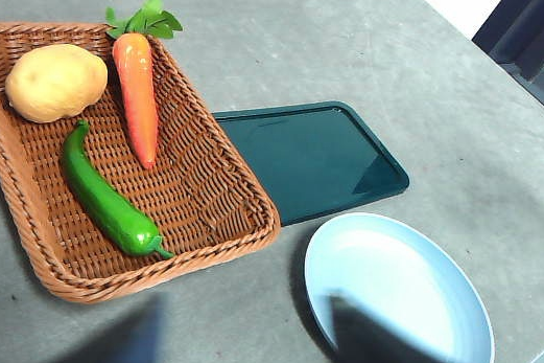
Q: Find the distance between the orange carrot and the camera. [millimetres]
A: About 466mm.
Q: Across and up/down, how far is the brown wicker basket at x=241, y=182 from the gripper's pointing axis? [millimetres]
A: Shift 5mm left and 53mm down.
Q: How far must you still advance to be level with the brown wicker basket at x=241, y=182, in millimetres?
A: About 287mm along the axis.
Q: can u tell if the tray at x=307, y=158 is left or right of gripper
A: Hmm, right.
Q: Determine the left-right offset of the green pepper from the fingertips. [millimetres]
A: 114mm left.
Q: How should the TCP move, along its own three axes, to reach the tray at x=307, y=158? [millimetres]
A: It's 72mm right, 69mm down and 437mm forward.
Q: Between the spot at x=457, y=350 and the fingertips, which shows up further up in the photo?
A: The fingertips are further up in the photo.
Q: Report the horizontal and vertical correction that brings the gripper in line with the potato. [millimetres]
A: It needs 167mm left and 30mm up.
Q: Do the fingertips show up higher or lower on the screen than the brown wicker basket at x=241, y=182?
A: In the image, the fingertips appear lower than the brown wicker basket at x=241, y=182.
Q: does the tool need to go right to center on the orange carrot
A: no
